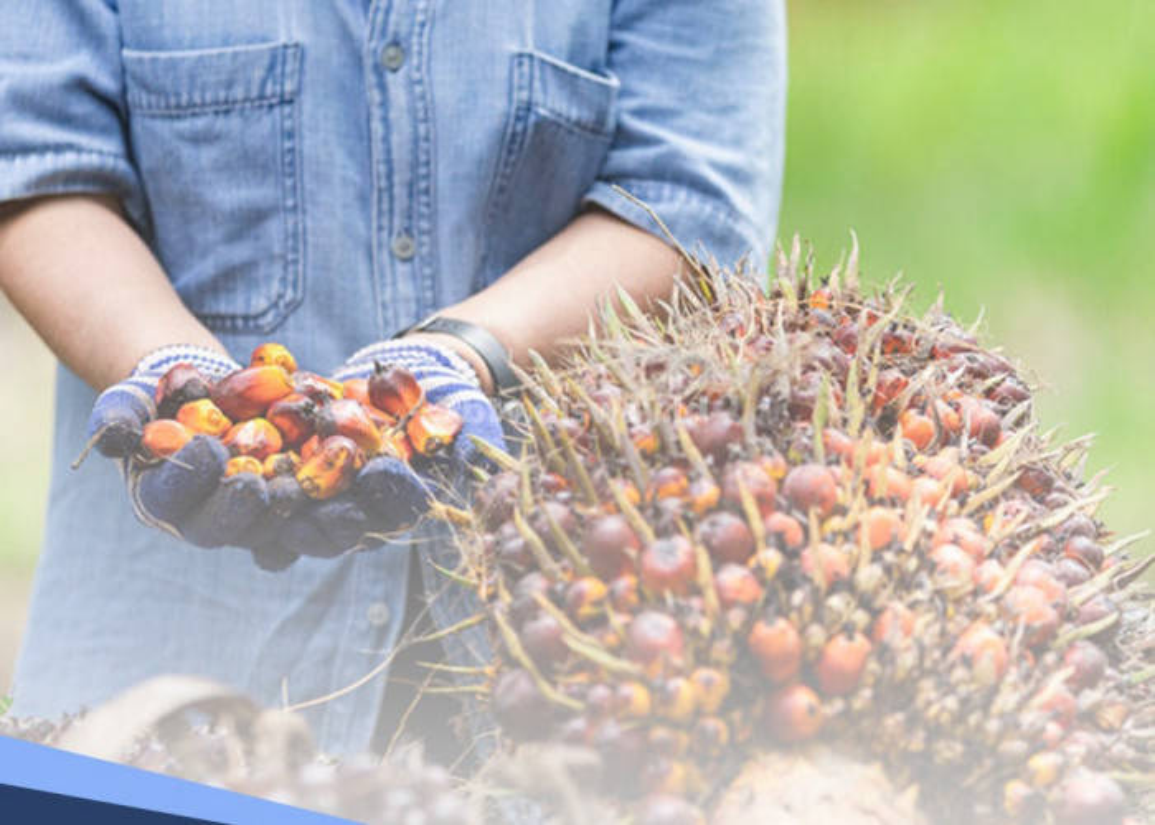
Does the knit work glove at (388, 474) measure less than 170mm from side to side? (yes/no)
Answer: Yes.
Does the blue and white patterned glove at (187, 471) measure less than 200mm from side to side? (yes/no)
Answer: Yes.
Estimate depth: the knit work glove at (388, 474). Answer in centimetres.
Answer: ~116.8cm.
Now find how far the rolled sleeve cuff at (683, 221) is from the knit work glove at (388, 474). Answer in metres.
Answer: ~0.449m.
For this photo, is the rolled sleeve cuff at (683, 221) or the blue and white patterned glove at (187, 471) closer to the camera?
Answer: The blue and white patterned glove.
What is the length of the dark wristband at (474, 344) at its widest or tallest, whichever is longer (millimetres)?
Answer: ~76mm.
